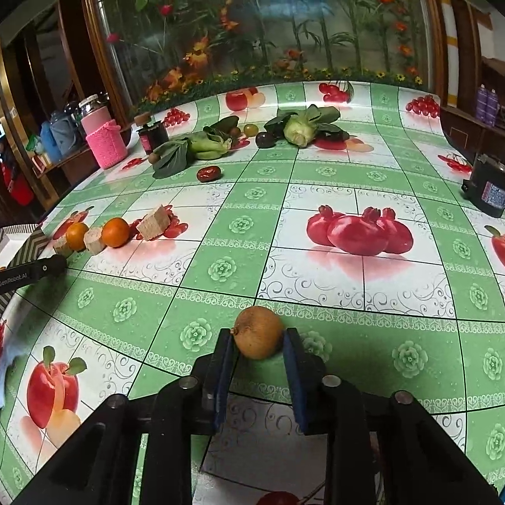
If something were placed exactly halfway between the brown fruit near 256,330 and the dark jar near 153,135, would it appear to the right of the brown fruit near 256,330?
No.

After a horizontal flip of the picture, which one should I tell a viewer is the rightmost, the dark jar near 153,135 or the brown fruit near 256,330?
The dark jar.

